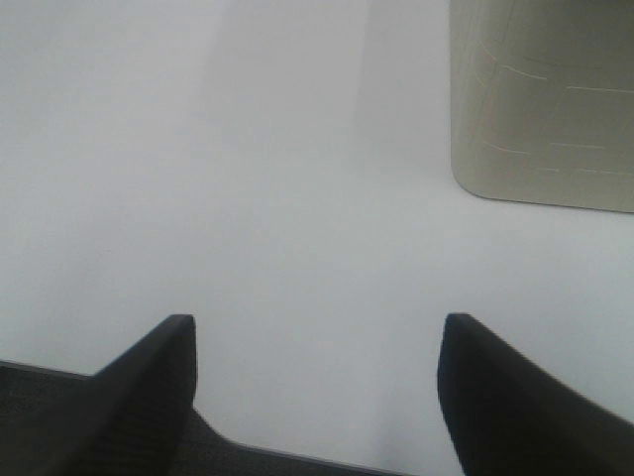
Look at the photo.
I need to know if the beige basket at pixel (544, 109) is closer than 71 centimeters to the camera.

Yep

